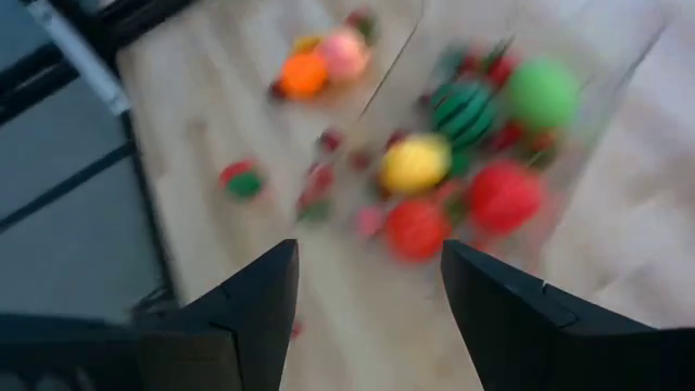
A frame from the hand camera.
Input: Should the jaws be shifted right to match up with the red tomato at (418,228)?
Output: Yes
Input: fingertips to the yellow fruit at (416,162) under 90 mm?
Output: No
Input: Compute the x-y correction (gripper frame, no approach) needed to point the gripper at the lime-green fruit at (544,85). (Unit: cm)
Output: Right by 16.5 cm, up by 3.6 cm
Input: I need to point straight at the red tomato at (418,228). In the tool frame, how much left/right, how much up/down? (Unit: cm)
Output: Right by 5.0 cm, down by 7.8 cm
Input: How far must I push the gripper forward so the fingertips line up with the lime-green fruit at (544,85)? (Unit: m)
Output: 0.230 m
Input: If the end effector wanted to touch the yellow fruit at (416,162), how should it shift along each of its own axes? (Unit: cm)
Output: Right by 5.2 cm, down by 3.0 cm, forward by 21.1 cm
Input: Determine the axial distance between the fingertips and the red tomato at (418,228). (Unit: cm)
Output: 17.5 cm
